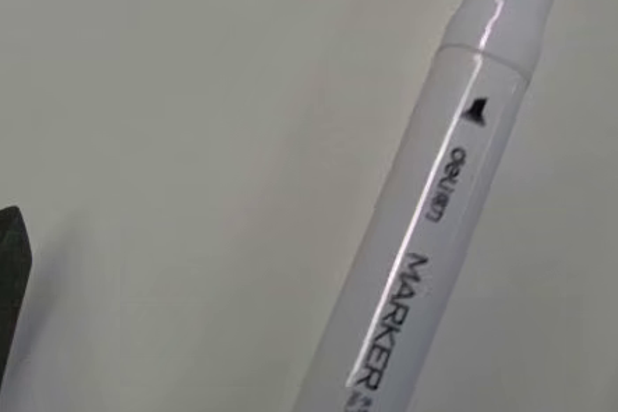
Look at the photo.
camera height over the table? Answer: 15cm
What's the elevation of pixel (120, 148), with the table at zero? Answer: 0cm
